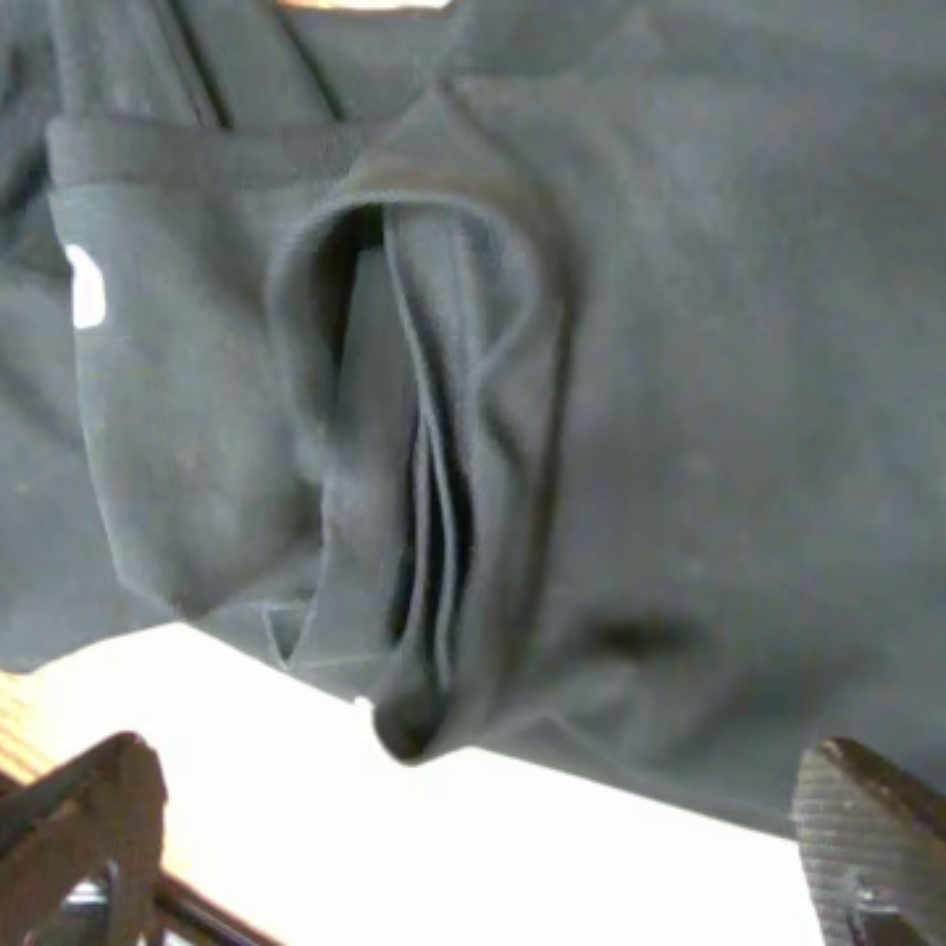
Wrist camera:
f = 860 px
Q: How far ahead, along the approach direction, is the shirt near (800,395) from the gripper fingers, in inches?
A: It's 4.8 in.
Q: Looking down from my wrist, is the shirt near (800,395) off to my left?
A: no
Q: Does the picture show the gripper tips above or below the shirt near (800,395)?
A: In the picture, the gripper tips are below the shirt near (800,395).
